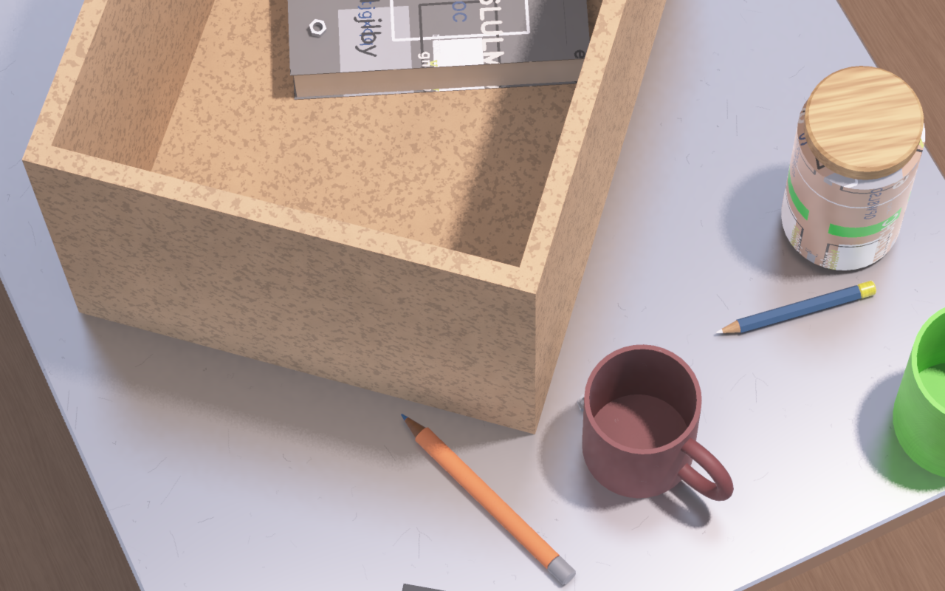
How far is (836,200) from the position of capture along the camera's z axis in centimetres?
170.8

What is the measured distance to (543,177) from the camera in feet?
6.001

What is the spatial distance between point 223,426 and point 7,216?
0.669 ft

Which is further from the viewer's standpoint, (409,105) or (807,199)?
(409,105)

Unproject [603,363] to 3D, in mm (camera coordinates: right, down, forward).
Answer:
(78, 41, 1696)

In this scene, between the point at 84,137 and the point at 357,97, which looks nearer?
the point at 84,137

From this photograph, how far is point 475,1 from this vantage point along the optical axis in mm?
1841

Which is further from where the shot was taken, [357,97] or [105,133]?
[357,97]

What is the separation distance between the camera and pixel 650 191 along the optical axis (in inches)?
71.93

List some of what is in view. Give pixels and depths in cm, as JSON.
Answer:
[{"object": "mug", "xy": [647, 425], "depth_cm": 175.9}, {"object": "nut", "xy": [317, 23], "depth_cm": 183.2}]

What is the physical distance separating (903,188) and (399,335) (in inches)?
12.44

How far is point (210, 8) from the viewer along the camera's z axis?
6.167ft

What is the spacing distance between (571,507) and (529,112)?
27.0 centimetres

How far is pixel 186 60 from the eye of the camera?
72.90 inches

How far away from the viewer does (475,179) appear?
6.002ft

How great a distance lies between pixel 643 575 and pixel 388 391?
0.642 feet

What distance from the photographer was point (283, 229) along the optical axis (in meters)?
1.581

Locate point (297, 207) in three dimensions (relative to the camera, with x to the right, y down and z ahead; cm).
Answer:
(-11.2, -5.7, 182.4)
